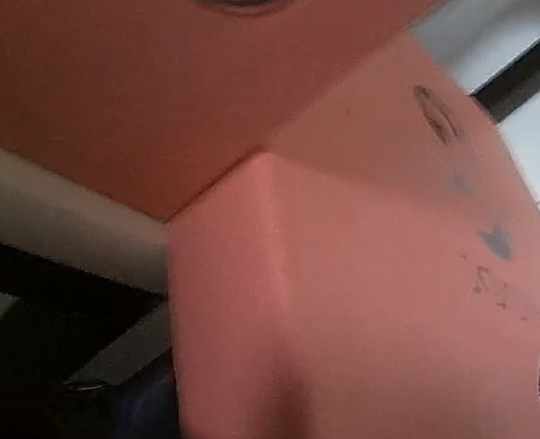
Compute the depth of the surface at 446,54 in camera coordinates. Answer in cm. 77.4cm.
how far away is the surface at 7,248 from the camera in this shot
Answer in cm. 12.9cm.
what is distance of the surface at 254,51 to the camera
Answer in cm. 11.2cm.
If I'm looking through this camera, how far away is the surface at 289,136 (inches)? 5.9in.
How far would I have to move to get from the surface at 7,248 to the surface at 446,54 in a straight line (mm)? 739mm.
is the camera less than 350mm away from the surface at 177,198 Yes.
